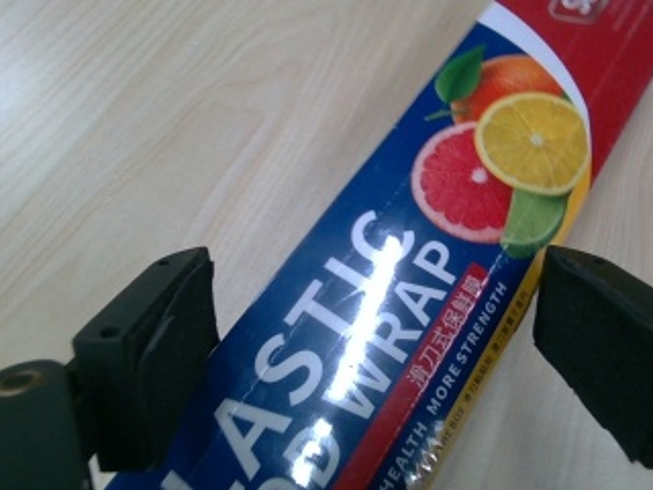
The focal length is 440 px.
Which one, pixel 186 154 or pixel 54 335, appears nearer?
pixel 54 335

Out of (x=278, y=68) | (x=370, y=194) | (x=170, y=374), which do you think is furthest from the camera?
(x=278, y=68)

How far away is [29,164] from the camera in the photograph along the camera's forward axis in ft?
0.548

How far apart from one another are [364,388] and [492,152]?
2.23 inches

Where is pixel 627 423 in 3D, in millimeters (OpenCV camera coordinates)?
(45, 27, 65)

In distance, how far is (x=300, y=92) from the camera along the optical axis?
18.0 centimetres

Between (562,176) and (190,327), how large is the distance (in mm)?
81

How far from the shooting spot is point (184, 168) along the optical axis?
166mm

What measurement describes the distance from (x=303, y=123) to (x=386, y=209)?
0.315ft

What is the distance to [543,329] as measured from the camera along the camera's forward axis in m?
0.085

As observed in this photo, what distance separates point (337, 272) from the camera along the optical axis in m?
0.086

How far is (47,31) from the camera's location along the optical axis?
0.633ft

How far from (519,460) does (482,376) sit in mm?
67

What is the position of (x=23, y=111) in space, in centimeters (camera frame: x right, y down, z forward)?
(-12.1, -5.4, 17.7)

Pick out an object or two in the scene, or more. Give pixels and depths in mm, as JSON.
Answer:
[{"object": "box", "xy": [500, 166], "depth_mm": 93}]

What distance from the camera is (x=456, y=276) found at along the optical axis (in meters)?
0.084

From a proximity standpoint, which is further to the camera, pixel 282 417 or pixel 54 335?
pixel 54 335

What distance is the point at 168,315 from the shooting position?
0.072 m
